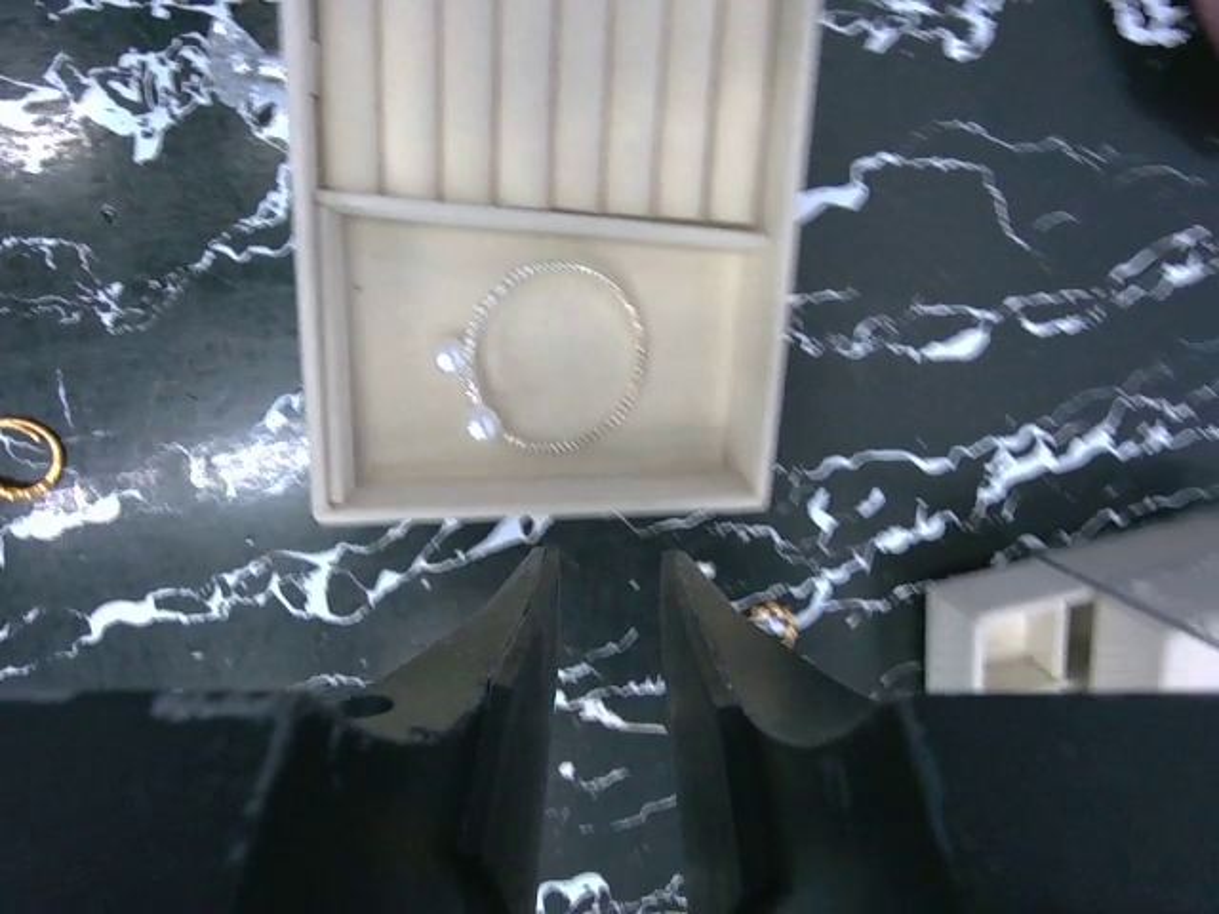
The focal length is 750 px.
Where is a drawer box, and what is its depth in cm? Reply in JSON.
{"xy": [480, 138], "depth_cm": 19.9}
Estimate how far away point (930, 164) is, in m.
0.247
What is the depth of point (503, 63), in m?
0.195
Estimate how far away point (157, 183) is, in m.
0.195
